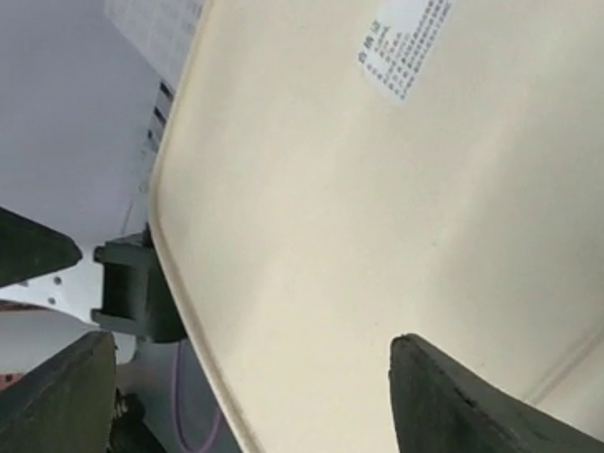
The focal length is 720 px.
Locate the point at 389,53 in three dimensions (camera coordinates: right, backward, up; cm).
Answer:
(2.7, -22.7, 5.3)

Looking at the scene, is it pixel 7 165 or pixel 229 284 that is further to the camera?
pixel 7 165

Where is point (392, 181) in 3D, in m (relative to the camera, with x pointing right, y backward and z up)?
(0.027, -0.225, 0.014)

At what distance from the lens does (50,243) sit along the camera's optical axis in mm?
297

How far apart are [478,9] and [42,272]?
0.21 meters

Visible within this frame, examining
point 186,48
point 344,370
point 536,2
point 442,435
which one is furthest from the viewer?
point 186,48

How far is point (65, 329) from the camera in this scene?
80.8cm

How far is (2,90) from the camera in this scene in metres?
0.71

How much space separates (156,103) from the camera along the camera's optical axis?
0.82m

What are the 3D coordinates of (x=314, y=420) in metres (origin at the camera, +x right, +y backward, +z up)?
(0.004, -0.253, -0.069)

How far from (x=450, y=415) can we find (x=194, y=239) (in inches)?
9.36

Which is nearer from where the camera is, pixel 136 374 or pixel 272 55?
pixel 272 55

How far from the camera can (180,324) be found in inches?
20.40

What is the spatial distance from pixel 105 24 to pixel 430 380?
2.274ft

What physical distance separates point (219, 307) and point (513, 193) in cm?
15.7

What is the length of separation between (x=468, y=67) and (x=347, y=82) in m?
0.05

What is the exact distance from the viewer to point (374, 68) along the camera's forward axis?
0.764ft

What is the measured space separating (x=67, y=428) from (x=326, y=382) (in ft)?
0.49

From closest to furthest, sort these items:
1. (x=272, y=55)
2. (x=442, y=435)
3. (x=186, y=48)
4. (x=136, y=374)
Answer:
(x=442, y=435), (x=272, y=55), (x=186, y=48), (x=136, y=374)

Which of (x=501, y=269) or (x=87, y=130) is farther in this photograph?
(x=87, y=130)

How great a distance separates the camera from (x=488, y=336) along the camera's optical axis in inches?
7.56

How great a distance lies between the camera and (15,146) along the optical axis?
761 millimetres

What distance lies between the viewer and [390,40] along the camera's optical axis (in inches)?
8.95
